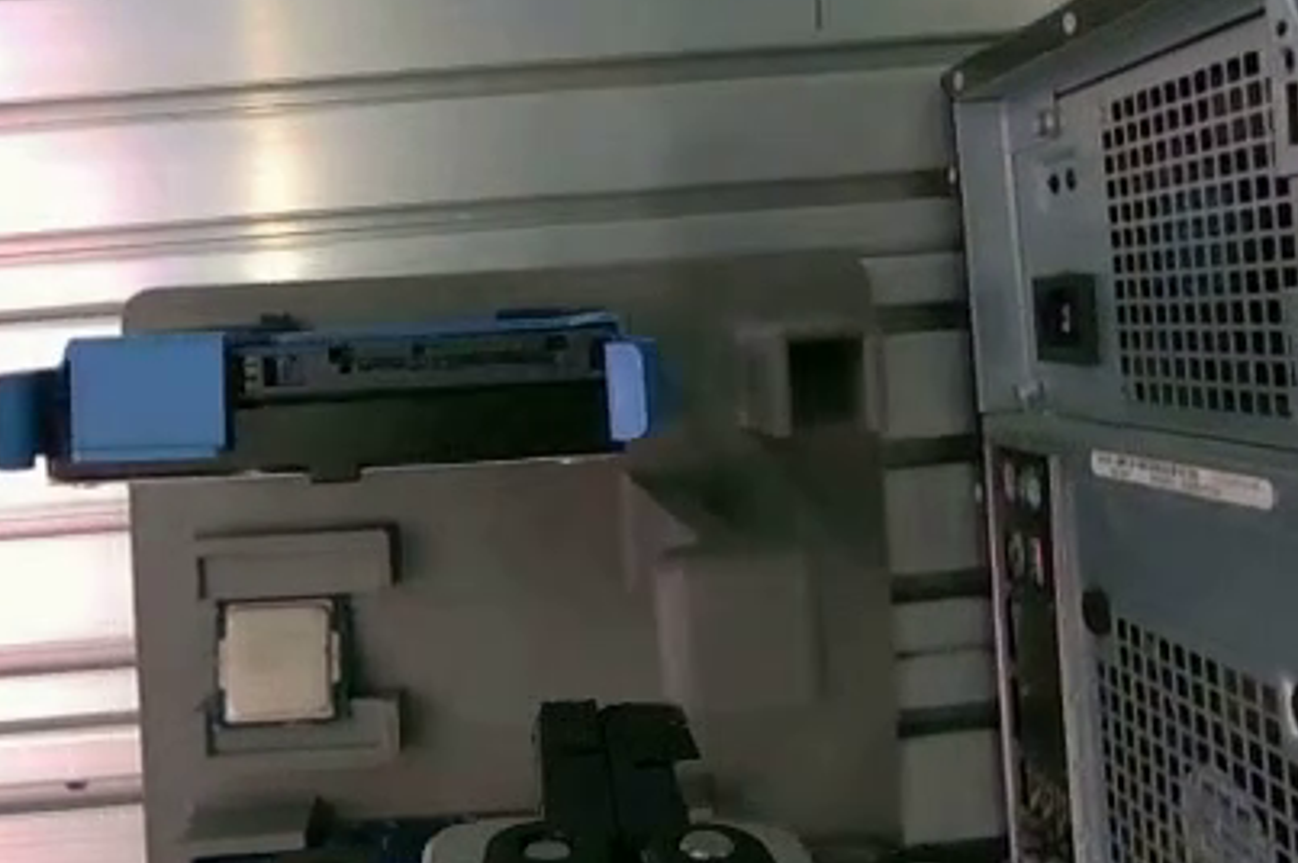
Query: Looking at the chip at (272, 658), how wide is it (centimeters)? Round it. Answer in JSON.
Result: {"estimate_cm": 3}
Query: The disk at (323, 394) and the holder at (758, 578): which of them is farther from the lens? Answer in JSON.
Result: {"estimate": "holder"}
